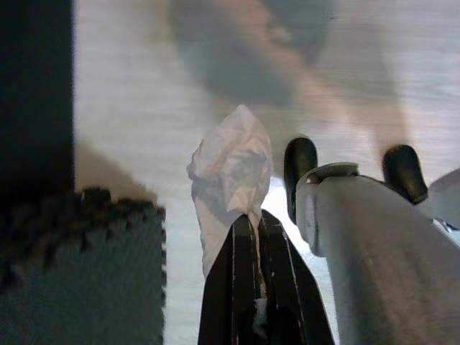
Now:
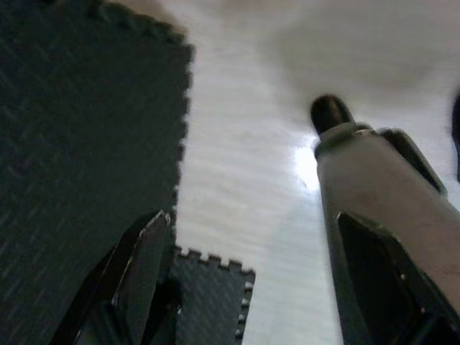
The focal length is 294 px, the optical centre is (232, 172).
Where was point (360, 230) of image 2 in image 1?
on the gripper
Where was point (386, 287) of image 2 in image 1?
on the gripper
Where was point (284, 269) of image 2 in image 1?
out of view
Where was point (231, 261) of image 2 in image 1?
out of view
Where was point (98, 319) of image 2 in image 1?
on the gripper
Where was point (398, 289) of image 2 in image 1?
on the gripper
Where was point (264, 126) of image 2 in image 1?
hidden
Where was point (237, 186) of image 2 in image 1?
hidden
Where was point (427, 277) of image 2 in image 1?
on the gripper
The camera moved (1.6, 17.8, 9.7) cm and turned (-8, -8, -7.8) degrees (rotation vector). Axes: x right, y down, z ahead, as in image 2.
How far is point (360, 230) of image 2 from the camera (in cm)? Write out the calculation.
In image 1: it moves with the camera, so can't triangulate
Depth ≈ 9.8 cm
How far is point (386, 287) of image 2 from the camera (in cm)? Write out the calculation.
In image 1: it moves with the camera, so can't triangulate
Depth ≈ 7.8 cm
